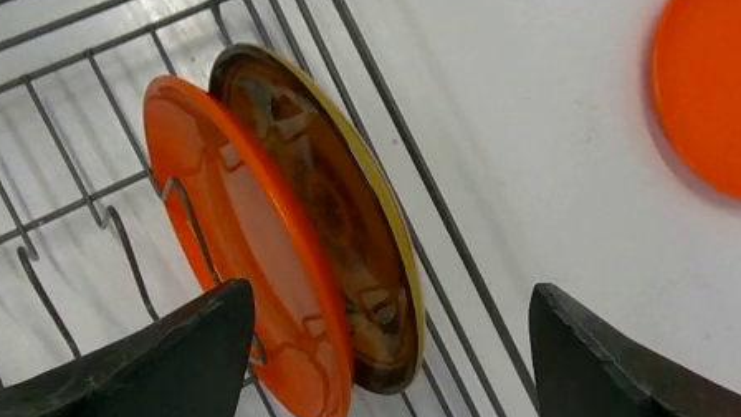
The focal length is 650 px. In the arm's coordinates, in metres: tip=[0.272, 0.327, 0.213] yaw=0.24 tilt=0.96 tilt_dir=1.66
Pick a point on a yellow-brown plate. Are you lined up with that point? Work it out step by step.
Yellow-brown plate: at (351, 225)
Going straight down, the gripper lands at: (356, 287)
Gap right in the picture ≈ -0.002 m
Gap up in the picture ≈ 0.020 m
Picture right, in the arm's axes = (cos(yaw), sin(yaw)) = (cos(0.24), sin(0.24)) = (0.971, 0.238)
Picture up, in the arm's axes = (-sin(yaw), cos(yaw)) = (-0.238, 0.971)
Move = gap right × picture right + gap up × picture up = -0.002 × (0.971, 0.238) + 0.020 × (-0.238, 0.971) = (-0.007, 0.019) m
Target = tip + move = (0.272, 0.327) + (-0.007, 0.019) = (0.265, 0.346) m
Distance to move = √((-0.007)² + 0.019²) = 0.02025 m
Lined up (within 0.02 m)? 0.02025 ≥ 0.02, so no
